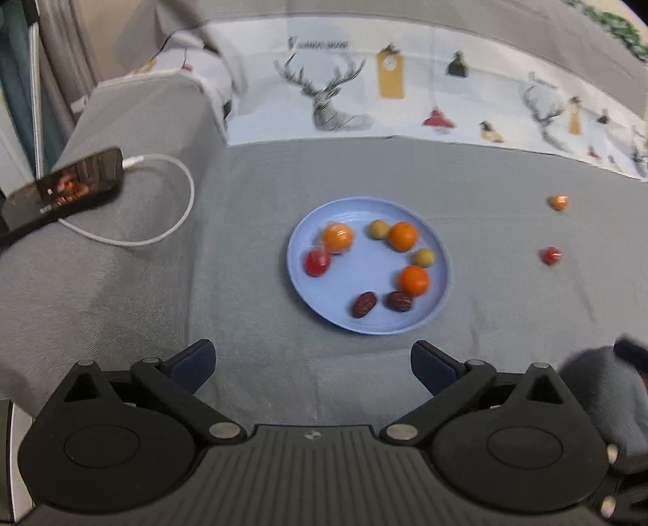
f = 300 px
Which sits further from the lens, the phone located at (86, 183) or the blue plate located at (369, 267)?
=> the blue plate
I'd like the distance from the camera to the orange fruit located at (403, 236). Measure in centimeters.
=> 37.3 cm
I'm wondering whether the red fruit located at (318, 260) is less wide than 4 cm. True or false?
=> true
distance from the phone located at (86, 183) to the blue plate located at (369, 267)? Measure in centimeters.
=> 33.3 cm
